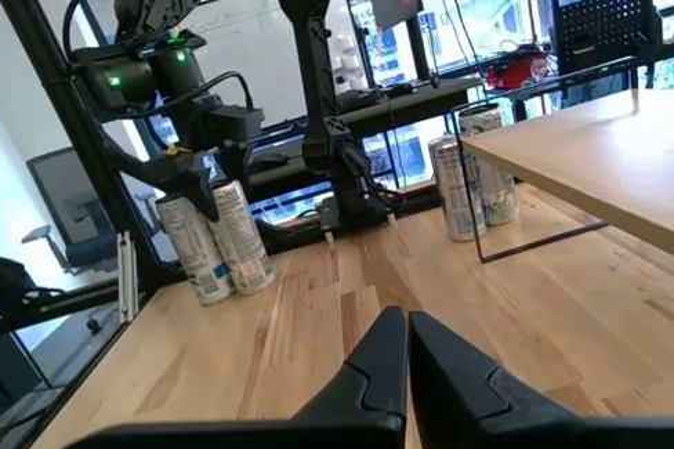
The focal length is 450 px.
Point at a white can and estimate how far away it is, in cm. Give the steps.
Pixel: (234, 230)
Edge pixels: (217, 186), (258, 290)
Apparent size = sqrt((258 - 217)^2 + (290 - 186)^2) = 112 px
Real size ≈ 15.4 cm
Distance from the camera = focal length * real size / apparent size = 450 * 15.4 / 112 = 61.9 cm
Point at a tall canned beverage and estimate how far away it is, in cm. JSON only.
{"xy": [479, 118], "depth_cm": 56.3}
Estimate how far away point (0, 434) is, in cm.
209.6
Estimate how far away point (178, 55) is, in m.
0.52
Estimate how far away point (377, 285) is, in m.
0.55
